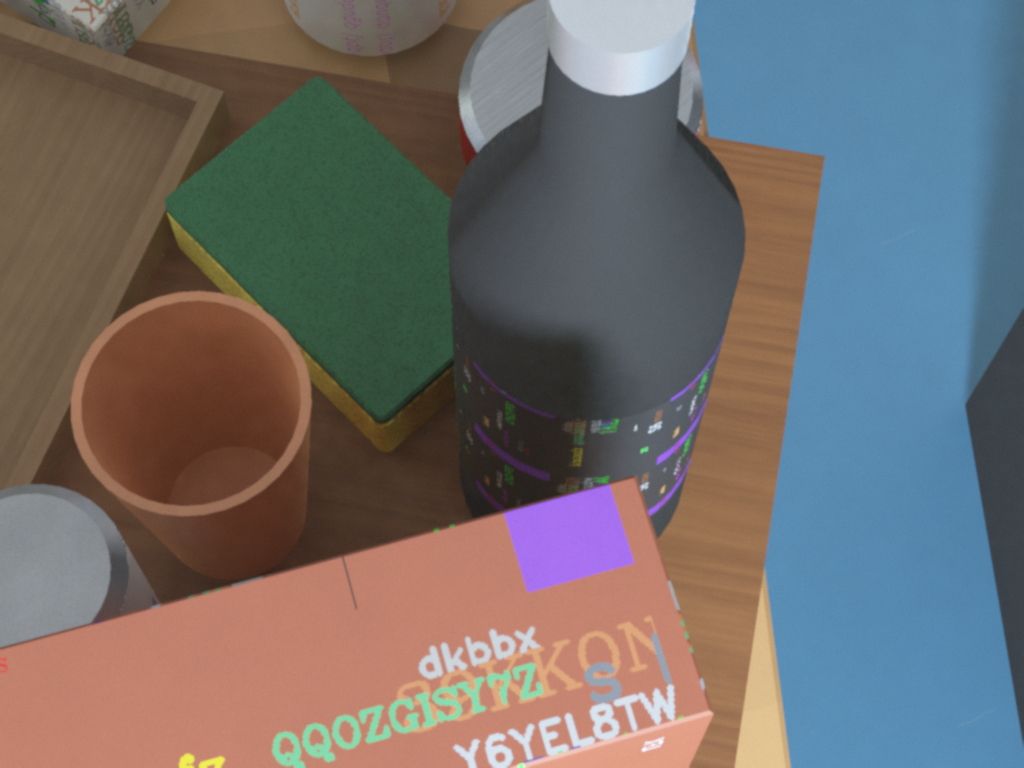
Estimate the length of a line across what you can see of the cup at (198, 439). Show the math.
Actual size ≈ 6.8 cm
Edges: (130, 509), (293, 342)
Size in the image = √((293 - 130)² + (509 - 342)²) = 233 px
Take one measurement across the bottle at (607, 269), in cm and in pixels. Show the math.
Actual size ≈ 7.3 cm
Edges: (449, 269), (740, 269)
Size in the image = 740 - 449 = 291 px
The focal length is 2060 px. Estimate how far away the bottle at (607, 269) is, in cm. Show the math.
Distance from the camera = focal length · actual size / size in the image = 2060 · 7.3 / 291 = 51.7 cm
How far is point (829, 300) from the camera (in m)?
1.577
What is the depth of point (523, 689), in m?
0.446
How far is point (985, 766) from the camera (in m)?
1.449
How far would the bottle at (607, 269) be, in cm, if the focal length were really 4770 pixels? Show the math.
Distance from the camera = focal length · actual size / size in the image = 4770 · 7.3 / 291 = 119.7 cm
